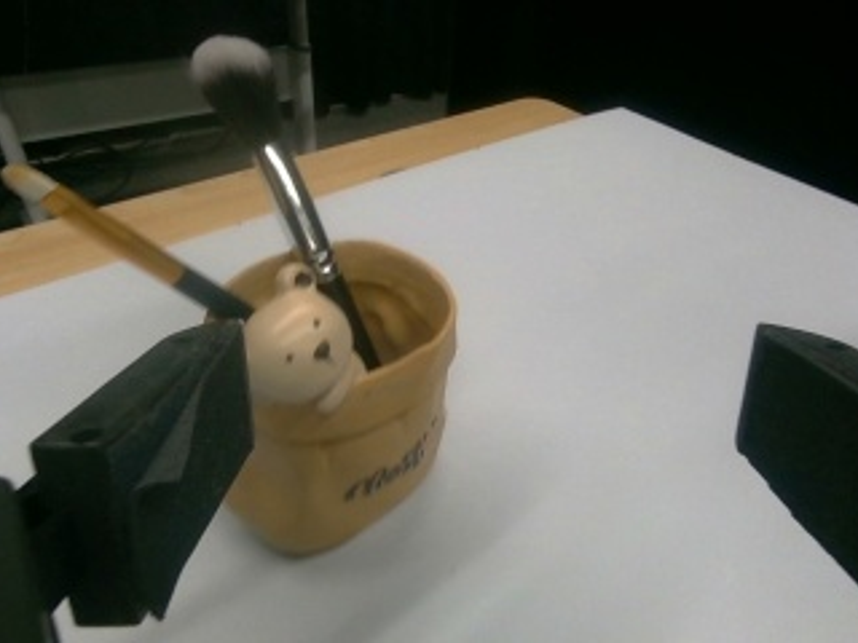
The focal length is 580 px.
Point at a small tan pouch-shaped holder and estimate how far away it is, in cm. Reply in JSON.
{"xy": [336, 464], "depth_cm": 16.9}
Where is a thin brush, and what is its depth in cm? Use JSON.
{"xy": [234, 73], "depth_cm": 17.0}
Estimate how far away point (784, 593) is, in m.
0.203
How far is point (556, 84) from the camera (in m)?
1.288
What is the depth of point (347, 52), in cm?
213.6
